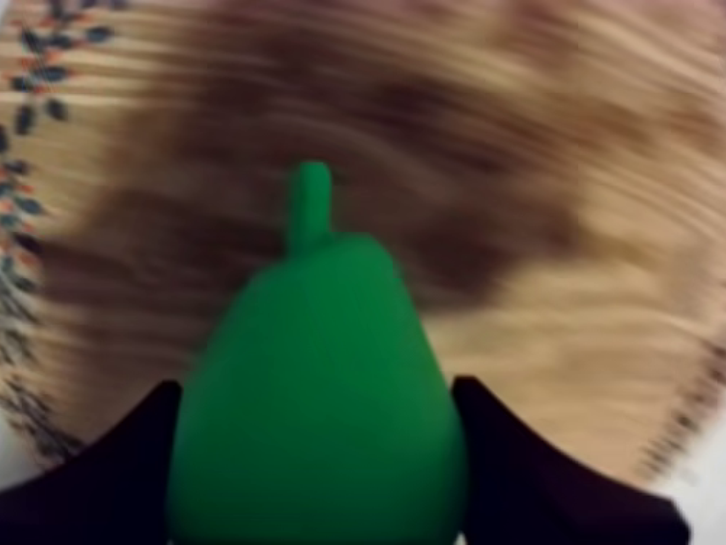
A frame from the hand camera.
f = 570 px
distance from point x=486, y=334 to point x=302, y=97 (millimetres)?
95 millimetres
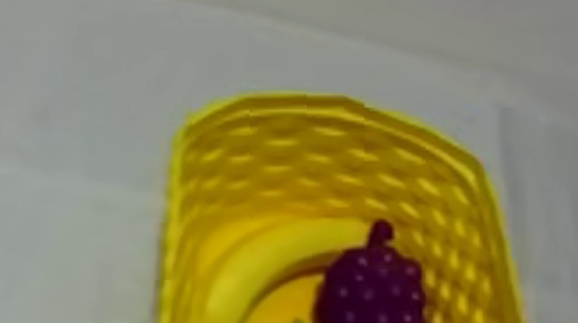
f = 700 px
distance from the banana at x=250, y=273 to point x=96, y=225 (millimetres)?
105 millimetres
